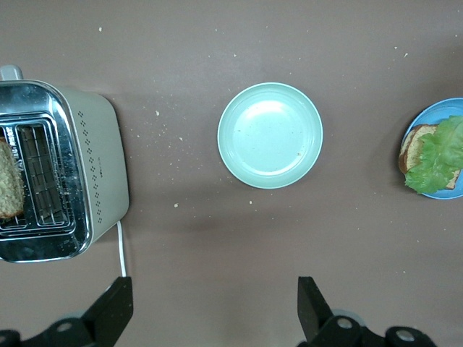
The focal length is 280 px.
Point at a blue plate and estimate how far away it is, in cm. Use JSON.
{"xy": [270, 129], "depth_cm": 54.1}
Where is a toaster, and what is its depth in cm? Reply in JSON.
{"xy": [60, 130], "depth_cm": 35.8}
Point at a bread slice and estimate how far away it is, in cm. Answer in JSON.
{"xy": [11, 184], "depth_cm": 37.3}
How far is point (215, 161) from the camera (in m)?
0.56
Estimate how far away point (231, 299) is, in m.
0.61
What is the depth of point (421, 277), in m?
0.61
